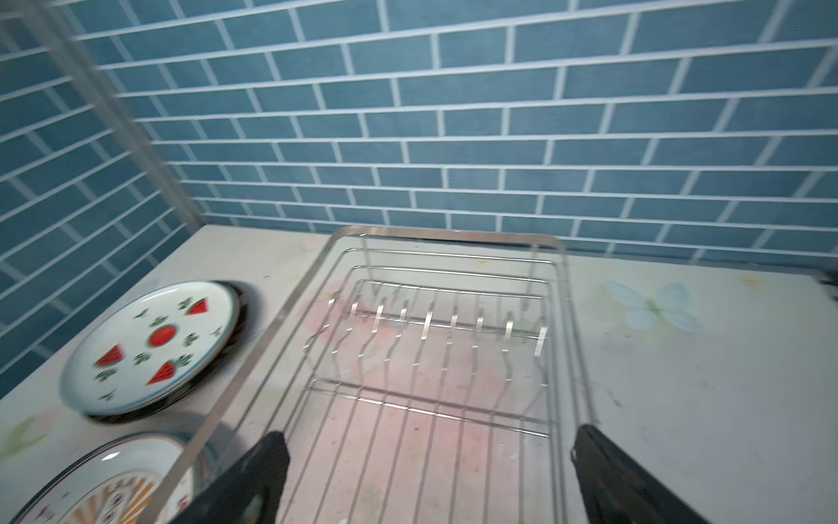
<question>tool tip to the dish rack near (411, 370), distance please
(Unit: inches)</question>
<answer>11.9 inches</answer>
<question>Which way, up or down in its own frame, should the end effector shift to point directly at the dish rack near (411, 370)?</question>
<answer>down</answer>
